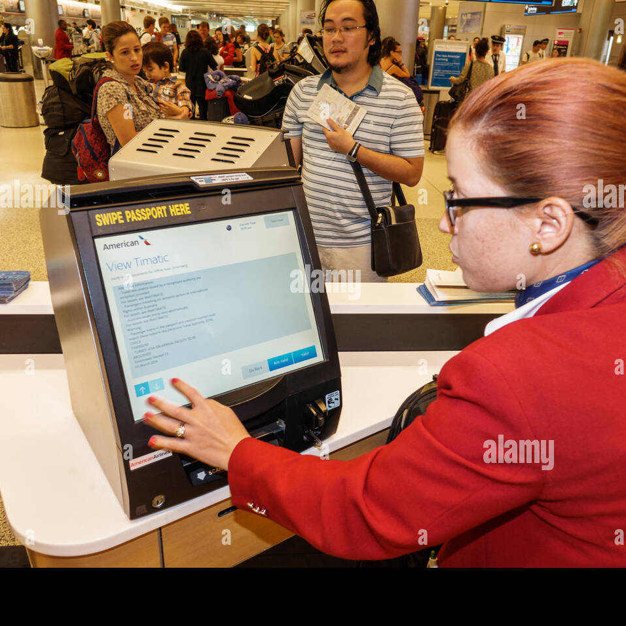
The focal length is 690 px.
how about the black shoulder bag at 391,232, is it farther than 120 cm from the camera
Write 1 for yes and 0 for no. 1
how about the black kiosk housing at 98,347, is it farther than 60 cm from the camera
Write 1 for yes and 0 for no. 1
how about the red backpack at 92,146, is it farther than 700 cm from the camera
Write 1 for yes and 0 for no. 0
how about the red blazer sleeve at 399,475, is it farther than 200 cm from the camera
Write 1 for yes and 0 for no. 0
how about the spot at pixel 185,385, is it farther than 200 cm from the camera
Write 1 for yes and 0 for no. 0
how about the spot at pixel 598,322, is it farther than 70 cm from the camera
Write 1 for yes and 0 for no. 1
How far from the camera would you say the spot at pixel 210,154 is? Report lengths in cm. It's 135.7 cm away.
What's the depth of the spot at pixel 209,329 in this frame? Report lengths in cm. Looks like 106.1 cm.
